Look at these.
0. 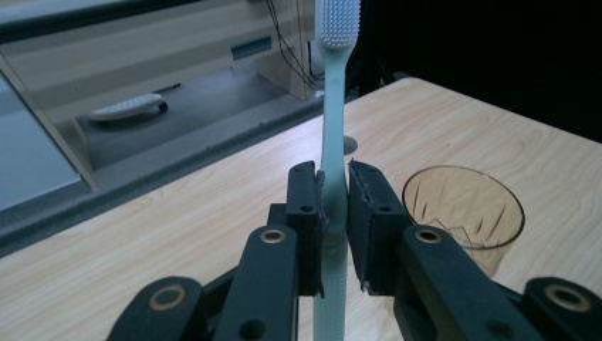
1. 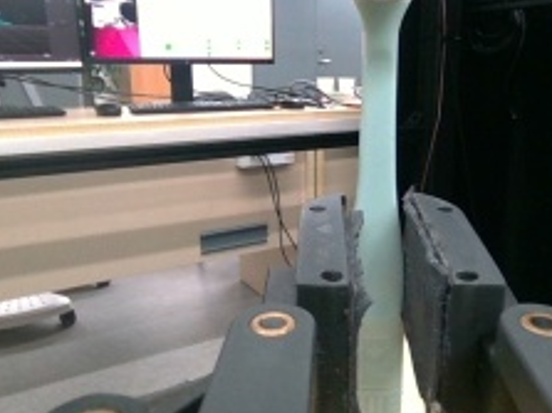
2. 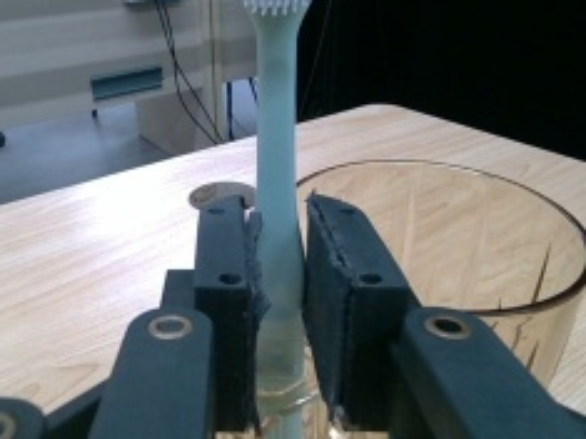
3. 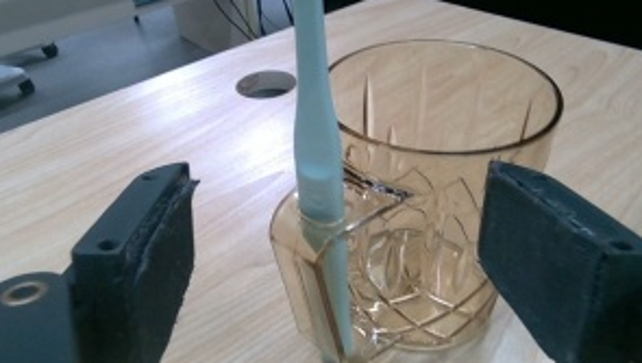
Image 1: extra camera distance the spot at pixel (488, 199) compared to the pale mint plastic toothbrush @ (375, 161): 1378 mm.
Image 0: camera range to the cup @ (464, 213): 251 mm.
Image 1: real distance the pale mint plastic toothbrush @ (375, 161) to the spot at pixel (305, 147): 1194 mm.
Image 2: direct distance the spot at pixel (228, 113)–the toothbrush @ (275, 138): 1623 mm.
